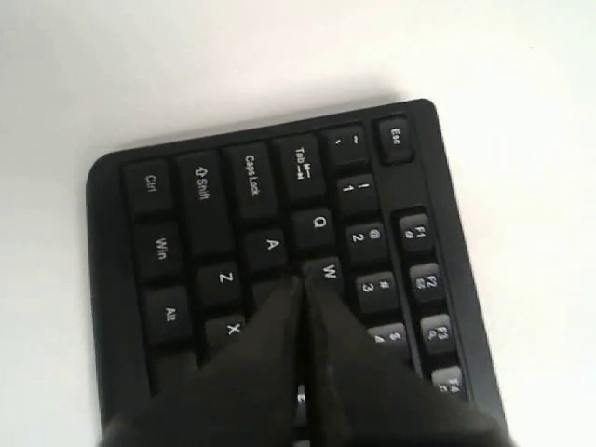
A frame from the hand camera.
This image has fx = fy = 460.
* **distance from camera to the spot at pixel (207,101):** 0.194 m
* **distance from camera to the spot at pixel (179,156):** 0.173 m
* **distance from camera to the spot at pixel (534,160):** 0.201 m
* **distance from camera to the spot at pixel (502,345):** 0.190 m
